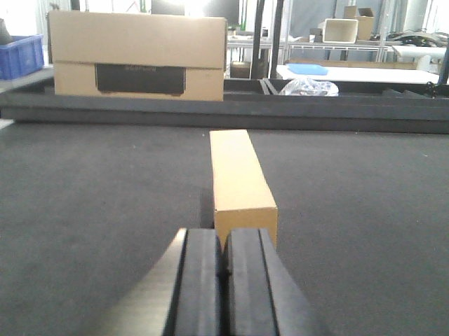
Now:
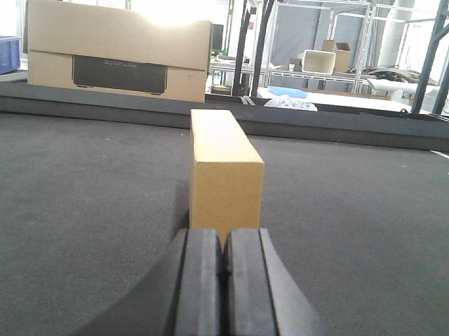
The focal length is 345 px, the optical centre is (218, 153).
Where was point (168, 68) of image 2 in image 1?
[186, 69]
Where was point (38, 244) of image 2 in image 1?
[84, 267]
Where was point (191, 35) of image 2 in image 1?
[207, 35]
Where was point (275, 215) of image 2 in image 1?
[295, 224]
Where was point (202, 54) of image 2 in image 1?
[218, 53]
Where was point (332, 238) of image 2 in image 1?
[350, 246]
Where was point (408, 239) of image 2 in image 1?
[425, 243]
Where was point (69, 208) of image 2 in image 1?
[106, 228]
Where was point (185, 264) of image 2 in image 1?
on the gripper
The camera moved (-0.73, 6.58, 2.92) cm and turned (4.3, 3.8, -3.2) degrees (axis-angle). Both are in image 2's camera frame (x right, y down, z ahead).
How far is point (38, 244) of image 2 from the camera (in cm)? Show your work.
In image 1: (84, 267)
Lens distortion: small
Without the rotation = (84, 267) rotated by (-4.3, -3.8, 3.2) degrees = (45, 292)
Parallax in y = 292 - 244 = 48 px
Pixels from centre = 292 - 153 = 139 px
Depth = (focal length × move down - pixels from centre × move ahead) / parallax = (345 × 6.58 - 139 × 2.92) / 48 = (2270.1 - 405.88) / 48 = 1864.22 / 48 = 38.8 cm
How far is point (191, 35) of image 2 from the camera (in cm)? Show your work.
In image 1: (207, 35)
Lens distortion: small
Without the rotation = (207, 35) rotated by (-4.3, -3.8, 3.2) degrees = (190, 62)
Parallax in y = 62 - 35 = 27 px
Pixels from centre = 62 - 153 = -91 px
Depth = (focal length × move down - pixels from centre × move ahead) / parallax = (345 × 6.58 - (-91) × 2.92) / 27 = (2270.1 - (-265.72)) / 27 = 2535.82 / 27 = 93.9 cm
